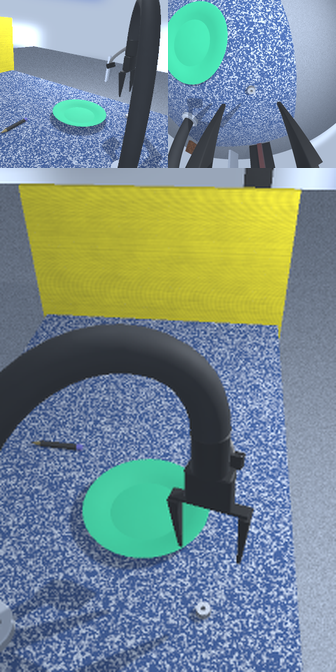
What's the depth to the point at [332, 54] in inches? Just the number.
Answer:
32.4
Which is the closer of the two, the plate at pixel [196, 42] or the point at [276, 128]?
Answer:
plate at pixel [196, 42]
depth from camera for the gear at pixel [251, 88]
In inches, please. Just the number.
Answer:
9.1
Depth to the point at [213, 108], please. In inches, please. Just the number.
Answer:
10.8
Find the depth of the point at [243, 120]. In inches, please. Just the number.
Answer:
12.3
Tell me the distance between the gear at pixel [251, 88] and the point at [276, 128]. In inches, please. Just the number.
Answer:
11.4
